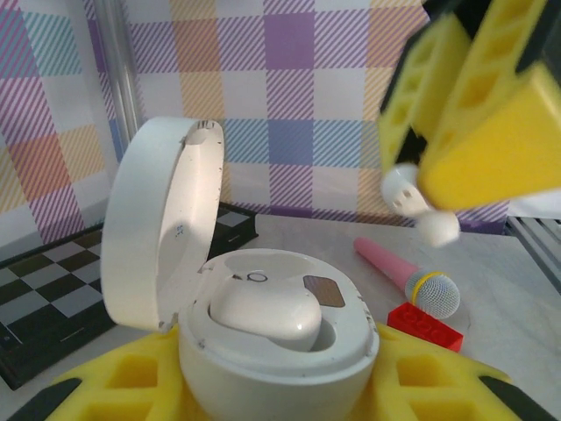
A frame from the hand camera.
Question: From where this photo was taken, how far away is point (264, 18)? I need it in metres. A rough figure will do. Tell me briefly.
Answer: Roughly 0.59 m.

Question: From where this photo was taken, how far away is point (246, 171)? I need it in metres. A rough figure will do. Tell me briefly.
Answer: Roughly 0.71 m.

Question: From where this photo was taken, how far away is point (351, 134)? I need it in metres. A rough figure will do. Tell me briefly.
Answer: Roughly 0.63 m.

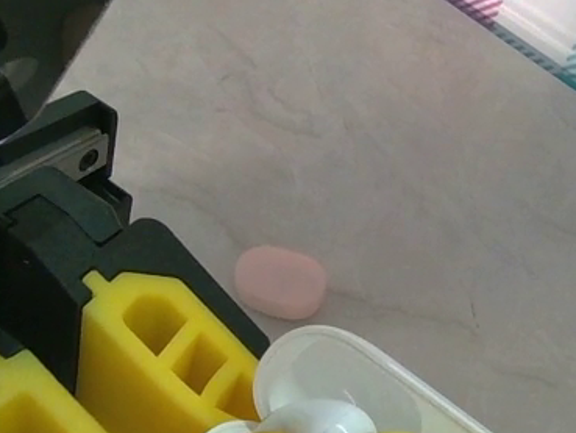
Question: From where this photo was taken, how far away is point (122, 7)? I need it in metres. A rough figure will do. Tell me briefly.
Answer: Roughly 0.60 m.

Question: From where this photo was taken, how far away is point (462, 375)? I need it in metres. A rough figure will do. Tell me briefly.
Answer: Roughly 0.38 m.

Question: From where this photo was taken, how far away is point (28, 55)? I need it in metres. A rough figure will do. Tell me briefly.
Answer: Roughly 0.08 m.

